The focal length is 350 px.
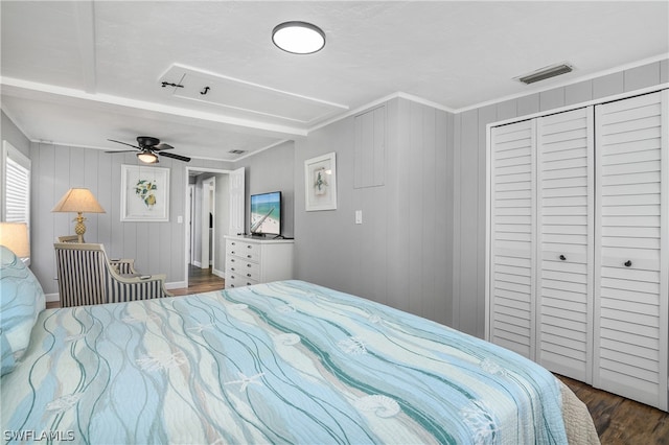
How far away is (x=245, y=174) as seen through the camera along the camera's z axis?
5906 mm

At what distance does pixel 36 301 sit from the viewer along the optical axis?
1486 mm

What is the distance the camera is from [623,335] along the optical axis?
2.44 metres

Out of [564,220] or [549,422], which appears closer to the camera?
[549,422]

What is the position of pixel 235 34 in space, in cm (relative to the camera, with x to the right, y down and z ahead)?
(-59, -111, 206)

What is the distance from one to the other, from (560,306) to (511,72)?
6.09ft

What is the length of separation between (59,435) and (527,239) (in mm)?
3169

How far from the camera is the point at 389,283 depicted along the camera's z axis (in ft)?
10.2

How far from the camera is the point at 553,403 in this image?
111 centimetres

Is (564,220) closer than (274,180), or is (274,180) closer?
(564,220)

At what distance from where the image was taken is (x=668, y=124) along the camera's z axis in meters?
2.25

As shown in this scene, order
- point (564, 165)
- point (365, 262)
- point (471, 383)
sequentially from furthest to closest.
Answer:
1. point (365, 262)
2. point (564, 165)
3. point (471, 383)

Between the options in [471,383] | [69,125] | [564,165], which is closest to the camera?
[471,383]

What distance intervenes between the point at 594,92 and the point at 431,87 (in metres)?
1.18

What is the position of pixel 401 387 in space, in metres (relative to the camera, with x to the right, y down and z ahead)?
(0.20, 0.48, 1.02)

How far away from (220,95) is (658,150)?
3.29 m

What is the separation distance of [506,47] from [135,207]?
18.2ft

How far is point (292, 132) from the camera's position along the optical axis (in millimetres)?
4086

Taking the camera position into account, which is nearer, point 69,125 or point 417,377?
point 417,377

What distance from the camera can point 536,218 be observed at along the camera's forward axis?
289 cm

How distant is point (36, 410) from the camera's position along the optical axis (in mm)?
866

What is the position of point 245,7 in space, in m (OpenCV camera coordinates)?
(-0.46, -1.11, 1.79)

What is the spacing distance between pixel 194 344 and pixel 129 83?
7.83 feet
